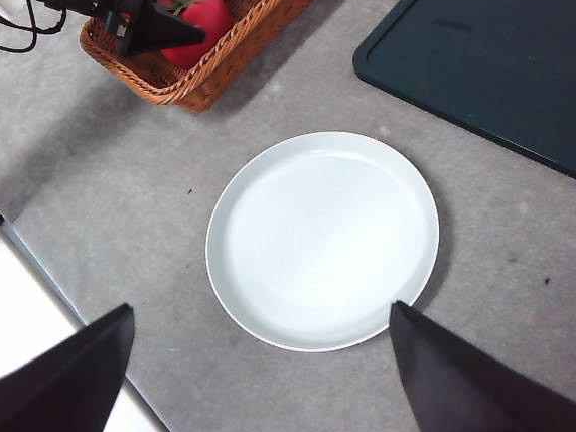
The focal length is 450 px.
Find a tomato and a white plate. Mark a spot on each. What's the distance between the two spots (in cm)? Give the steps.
Tomato: pixel (195, 13), depth ≈ 43.7 cm
White plate: pixel (324, 241), depth ≈ 36.7 cm
Difference across the image ≈ 24.2 cm
Depth difference = 43.7 − 36.7 = 7.0 cm
Straight-line distance = √(difference across the image² + depth difference²) = √(24.2² + 7.0²) = 25.2 cm
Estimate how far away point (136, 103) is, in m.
0.522
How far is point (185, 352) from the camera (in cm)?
37.0
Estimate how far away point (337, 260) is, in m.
0.356
